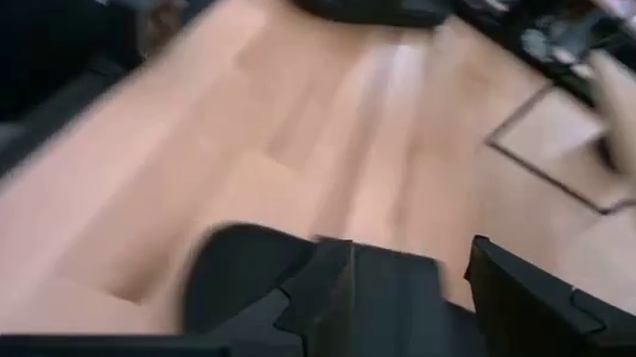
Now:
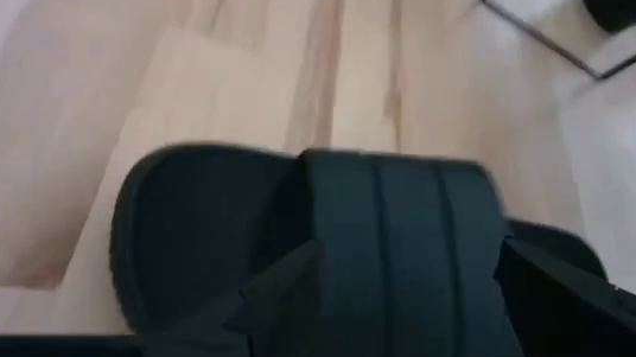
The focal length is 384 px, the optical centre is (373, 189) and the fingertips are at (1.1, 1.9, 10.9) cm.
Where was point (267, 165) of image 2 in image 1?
[290, 245]
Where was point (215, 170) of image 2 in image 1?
[254, 242]
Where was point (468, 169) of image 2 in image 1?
[426, 262]
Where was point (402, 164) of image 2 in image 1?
[376, 253]
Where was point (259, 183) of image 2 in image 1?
[284, 252]
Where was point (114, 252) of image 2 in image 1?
[182, 286]
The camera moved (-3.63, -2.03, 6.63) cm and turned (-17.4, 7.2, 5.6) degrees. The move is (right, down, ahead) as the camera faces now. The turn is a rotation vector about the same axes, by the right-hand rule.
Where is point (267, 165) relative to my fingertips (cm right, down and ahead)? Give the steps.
Match in image 1: (290, 245)
Lens distortion: small
Without the rotation = (290, 245) rotated by (17.4, -7.2, -5.6) degrees = (238, 138)
Disparity in x = 238 - 267 = -29 px
Pixels from centre = 238 - 373 = -135 px
Depth = (focal length · move right - pixels from centre · move ahead) / disparity = (384 · (-3.63) - (-135) · 6.63) / (-29) = (-1393.92 - (-895.05)) / (-29) = -498.87 / (-29) = 17.2 cm
Right of the camera = (x - centre x) · depth / focal length = (267 - 373) · 17.2 / 384 = -4.7 cm
Down from the camera = (y - centre y) · depth / focal length = (165 - 189) · 17.2 / 384 = -1.1 cm
From the fingertips = (right, down, depth) - fingertips = (-4.7, -1.1, 17.2) - (1.1, 1.9, 10.9) = (-5.8, -3.0, 6.3) cm
Would closing now pinch that exact spot? no
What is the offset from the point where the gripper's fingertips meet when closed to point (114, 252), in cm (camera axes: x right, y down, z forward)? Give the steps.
Match in image 1: (182, 286)
Lens distortion: small
Without the rotation = (182, 286) rotated by (17.4, -7.2, -5.6) degrees = (131, 191)
Disparity in y = 191 - 252 = -61 px
Pixels from centre = 191 - 189 = 2 px
Depth = (focal length · move down - pixels from centre · move ahead) / disparity = (384 · (-2.03) - 2 · 6.63) / (-61) = (-779.52 - 13.26) / (-61) = -792.78 / (-61) = 13.0 cm
Right of the camera = (x - centre x) · depth / focal length = (114 - 373) · 13.0 / 384 = -8.8 cm
Down from the camera = (y - centre y) · depth / focal length = (252 - 189) · 13.0 / 384 = 2.1 cm
From the fingertips = (right, down, depth) - fingertips = (-8.8, 2.1, 13.0) - (1.1, 1.9, 10.9) = (-9.9, 0.2, 2.1) cm
Would closing now pinch that exact spot? no
